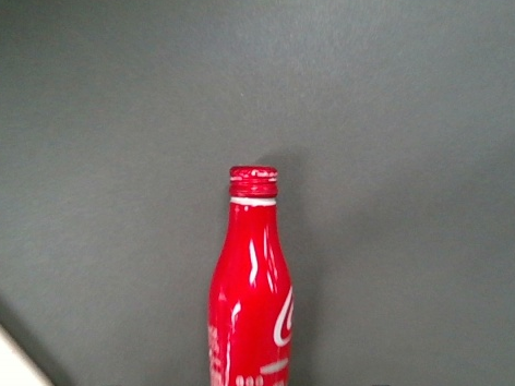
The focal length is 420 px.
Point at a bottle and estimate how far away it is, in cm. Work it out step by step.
Position in the image: (250, 298)
Edge pixels: (208, 321), (291, 321)
Size in the image = 291 - 208 = 83 px
Real size ≈ 4.4 cm
Depth = focal length × real size / size in the image = 420 × 4.4 / 83 = 22.3 cm
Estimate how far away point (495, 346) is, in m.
0.284
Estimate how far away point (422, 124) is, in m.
0.260
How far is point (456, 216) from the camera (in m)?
0.269
